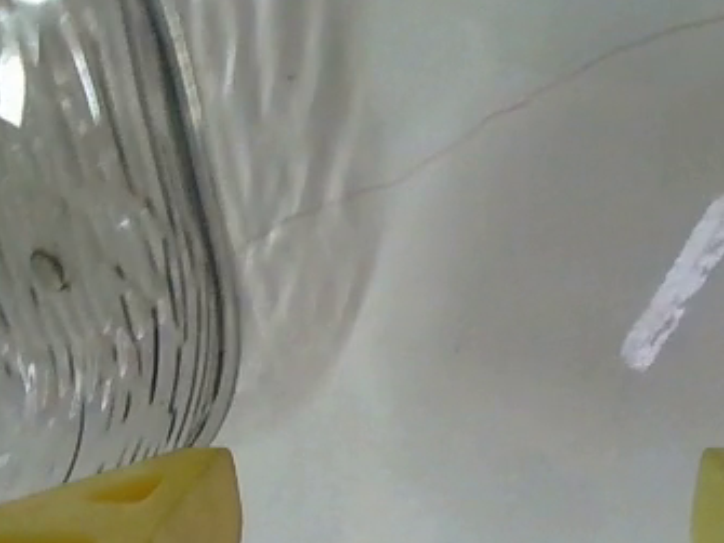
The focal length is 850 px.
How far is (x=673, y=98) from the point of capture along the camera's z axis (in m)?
0.09

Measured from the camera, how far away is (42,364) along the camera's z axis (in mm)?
148

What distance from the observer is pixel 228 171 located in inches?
4.53

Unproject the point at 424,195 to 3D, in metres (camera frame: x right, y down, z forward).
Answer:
(0.008, -0.010, 0.110)

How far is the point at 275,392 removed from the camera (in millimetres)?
141

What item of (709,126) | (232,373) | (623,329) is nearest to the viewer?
(709,126)

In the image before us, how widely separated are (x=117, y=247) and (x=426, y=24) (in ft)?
0.20

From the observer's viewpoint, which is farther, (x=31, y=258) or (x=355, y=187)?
(x=31, y=258)

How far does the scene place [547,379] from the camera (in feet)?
0.41

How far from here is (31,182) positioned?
0.410 feet

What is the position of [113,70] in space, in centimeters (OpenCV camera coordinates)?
(-3.1, -2.6, 10.9)

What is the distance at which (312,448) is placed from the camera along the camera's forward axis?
14.8 cm

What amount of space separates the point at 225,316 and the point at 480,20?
62 mm

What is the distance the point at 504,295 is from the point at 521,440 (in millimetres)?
30

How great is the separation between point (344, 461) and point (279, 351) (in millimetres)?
26

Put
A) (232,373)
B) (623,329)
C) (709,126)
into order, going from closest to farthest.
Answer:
(709,126)
(623,329)
(232,373)

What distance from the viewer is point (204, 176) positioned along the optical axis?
0.12 m

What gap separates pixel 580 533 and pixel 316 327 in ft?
0.20

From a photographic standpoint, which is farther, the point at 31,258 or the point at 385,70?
the point at 31,258

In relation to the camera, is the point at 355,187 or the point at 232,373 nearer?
the point at 355,187

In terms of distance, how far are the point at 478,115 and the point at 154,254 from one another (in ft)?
0.18

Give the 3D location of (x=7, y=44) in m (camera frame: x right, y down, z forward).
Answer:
(-0.045, -0.029, 0.111)

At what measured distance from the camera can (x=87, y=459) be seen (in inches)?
6.47
